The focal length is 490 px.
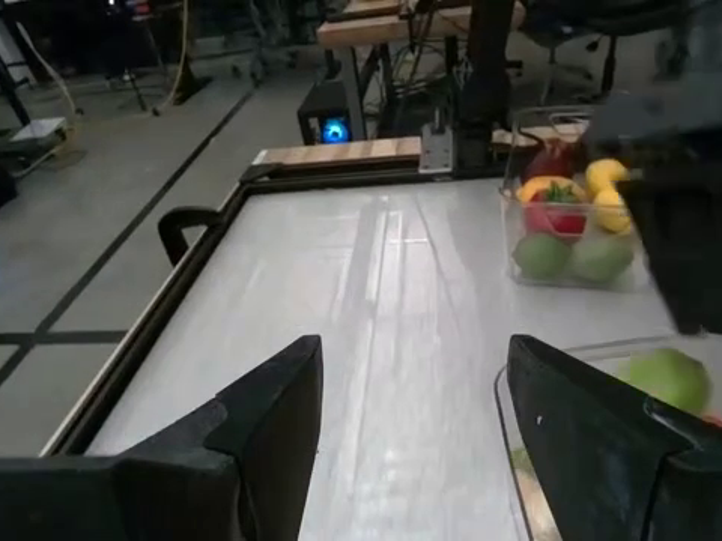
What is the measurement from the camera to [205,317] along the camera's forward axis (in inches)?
21.87

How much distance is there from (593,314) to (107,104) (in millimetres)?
4949

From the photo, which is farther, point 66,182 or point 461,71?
point 66,182

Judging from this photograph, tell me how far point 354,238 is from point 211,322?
21.1 centimetres

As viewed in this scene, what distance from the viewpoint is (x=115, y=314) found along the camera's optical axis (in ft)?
6.358

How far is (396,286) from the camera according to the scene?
549 millimetres

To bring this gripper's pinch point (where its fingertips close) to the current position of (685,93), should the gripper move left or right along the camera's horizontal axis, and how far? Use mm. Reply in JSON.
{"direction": "right", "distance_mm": 125}

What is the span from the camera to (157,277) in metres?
2.103

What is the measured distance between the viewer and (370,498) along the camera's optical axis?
1.165ft

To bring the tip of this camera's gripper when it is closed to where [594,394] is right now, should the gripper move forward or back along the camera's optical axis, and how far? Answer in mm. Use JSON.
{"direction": "back", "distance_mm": 35}

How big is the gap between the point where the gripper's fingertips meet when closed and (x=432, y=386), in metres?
0.335

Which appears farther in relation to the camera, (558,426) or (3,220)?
(3,220)

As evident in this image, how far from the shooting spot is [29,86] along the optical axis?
444.5 cm

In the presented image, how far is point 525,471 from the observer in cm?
35.3

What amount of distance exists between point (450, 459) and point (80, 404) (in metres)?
0.341

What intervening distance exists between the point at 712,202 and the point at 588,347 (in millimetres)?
247

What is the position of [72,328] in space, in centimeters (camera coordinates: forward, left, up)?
(190.6, 112.4, -22.7)

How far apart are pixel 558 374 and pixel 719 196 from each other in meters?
0.190

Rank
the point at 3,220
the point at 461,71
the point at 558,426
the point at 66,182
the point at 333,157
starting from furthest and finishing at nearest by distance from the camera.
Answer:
1. the point at 66,182
2. the point at 3,220
3. the point at 333,157
4. the point at 461,71
5. the point at 558,426

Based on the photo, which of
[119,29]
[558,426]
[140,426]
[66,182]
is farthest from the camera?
[119,29]

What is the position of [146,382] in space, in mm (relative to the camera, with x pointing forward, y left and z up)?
(487, 214, -112)

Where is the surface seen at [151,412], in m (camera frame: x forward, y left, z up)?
(0.455, 0.196, -0.133)

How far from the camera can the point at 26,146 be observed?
11.192 feet

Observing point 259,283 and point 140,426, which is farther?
point 259,283

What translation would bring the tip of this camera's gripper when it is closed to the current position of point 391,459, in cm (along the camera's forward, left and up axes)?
(26.9, -1.2, -12.8)

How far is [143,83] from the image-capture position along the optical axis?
15.292ft

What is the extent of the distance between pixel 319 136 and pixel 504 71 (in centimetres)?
158.5
